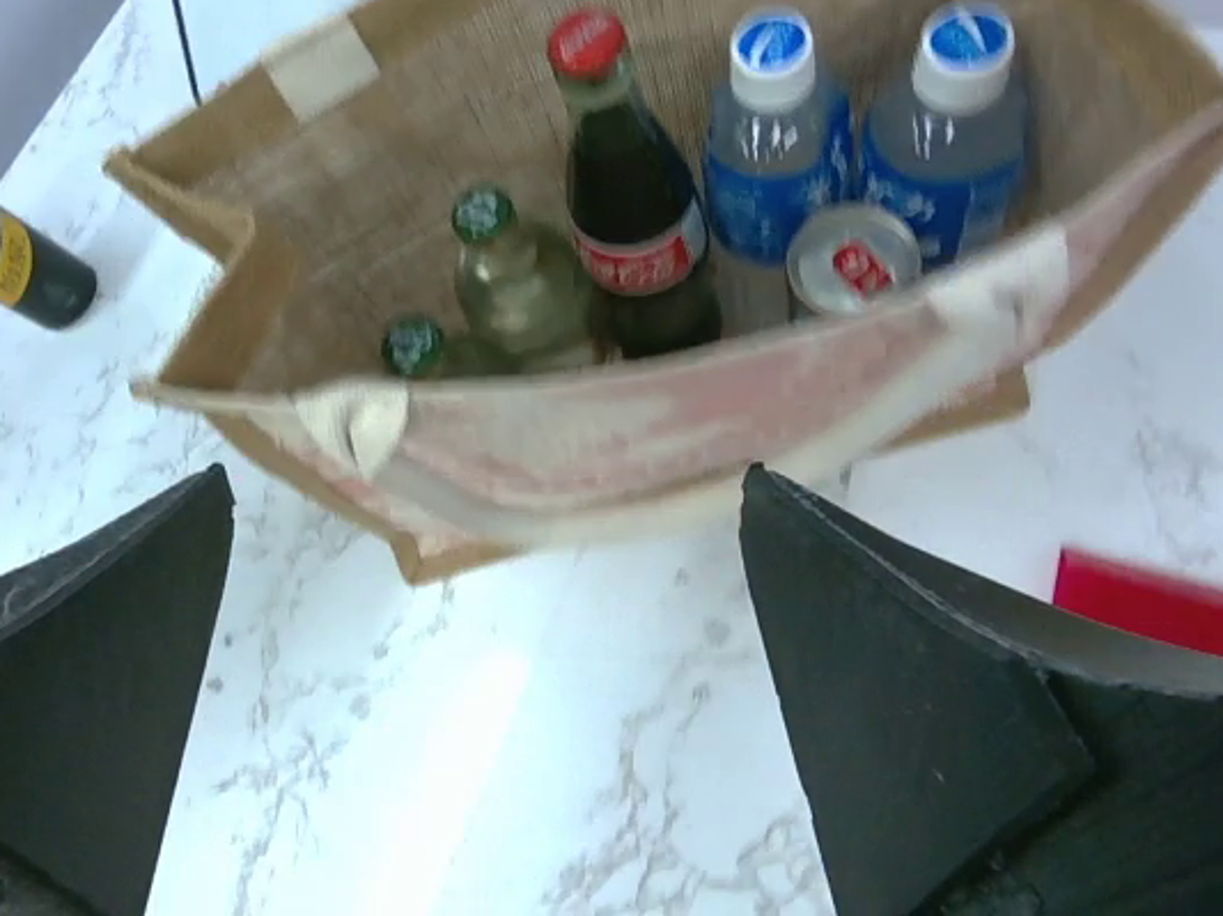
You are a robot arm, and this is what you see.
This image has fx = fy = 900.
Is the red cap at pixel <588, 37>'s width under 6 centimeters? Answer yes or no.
Yes

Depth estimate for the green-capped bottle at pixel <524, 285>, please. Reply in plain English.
Along the camera's viewing axis, the green-capped bottle at pixel <524, 285> is 40.6 centimeters out.

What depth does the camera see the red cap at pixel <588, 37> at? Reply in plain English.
In this image, the depth of the red cap at pixel <588, 37> is roughly 30.4 centimeters.

